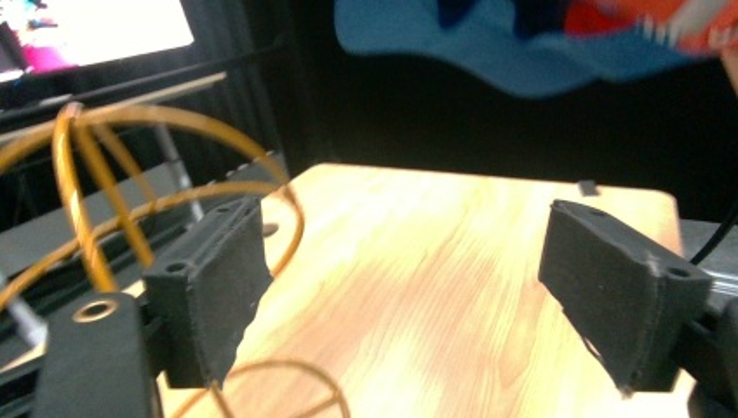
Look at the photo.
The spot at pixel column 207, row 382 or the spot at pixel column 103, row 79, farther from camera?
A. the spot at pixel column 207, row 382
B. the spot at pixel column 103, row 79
B. the spot at pixel column 103, row 79

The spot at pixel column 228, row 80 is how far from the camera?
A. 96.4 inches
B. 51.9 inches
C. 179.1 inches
A. 96.4 inches

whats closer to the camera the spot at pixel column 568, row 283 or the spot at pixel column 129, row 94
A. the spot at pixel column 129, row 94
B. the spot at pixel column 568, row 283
B. the spot at pixel column 568, row 283

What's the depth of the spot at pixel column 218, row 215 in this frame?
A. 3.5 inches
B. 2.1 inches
A. 3.5 inches

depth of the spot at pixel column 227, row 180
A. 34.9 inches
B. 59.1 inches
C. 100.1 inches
C. 100.1 inches

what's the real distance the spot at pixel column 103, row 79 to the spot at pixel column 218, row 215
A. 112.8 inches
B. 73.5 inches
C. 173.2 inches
B. 73.5 inches

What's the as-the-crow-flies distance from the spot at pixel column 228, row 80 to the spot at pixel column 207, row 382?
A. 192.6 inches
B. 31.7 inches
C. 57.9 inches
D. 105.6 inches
D. 105.6 inches

